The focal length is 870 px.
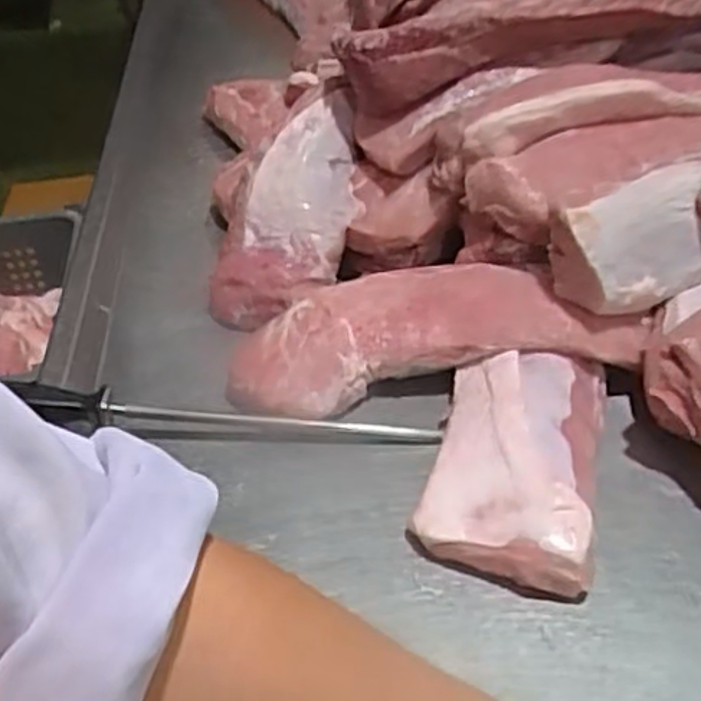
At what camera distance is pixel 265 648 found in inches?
13.19

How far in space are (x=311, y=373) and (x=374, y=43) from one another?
0.346 meters

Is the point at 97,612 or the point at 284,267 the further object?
the point at 284,267

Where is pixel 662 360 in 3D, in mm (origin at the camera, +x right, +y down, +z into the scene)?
(243, 7, 714)

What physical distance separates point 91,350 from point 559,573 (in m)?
0.519

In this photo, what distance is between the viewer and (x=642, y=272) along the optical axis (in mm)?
775

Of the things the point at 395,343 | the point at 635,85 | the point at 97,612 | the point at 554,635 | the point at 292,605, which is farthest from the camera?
the point at 635,85

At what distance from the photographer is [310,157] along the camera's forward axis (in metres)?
0.912

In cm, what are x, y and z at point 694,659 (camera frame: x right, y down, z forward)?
(22.7, 20.6, 61.8)

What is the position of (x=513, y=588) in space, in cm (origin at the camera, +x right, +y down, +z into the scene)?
(11.7, 17.3, 65.8)

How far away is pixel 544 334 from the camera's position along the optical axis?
0.779 metres

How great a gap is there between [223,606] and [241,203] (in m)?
0.624

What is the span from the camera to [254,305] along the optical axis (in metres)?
0.861

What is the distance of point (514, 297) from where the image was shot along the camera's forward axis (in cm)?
80.7

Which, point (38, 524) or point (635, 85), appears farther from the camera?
point (635, 85)

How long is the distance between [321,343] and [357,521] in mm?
165

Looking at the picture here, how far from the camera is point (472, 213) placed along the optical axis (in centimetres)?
84.3

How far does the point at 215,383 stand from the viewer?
2.710 ft

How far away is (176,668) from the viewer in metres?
0.315

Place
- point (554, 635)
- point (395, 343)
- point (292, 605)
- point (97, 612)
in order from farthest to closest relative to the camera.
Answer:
point (395, 343)
point (554, 635)
point (292, 605)
point (97, 612)

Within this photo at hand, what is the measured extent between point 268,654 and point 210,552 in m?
0.044

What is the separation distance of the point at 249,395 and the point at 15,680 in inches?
19.61

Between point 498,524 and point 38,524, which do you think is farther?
point 498,524
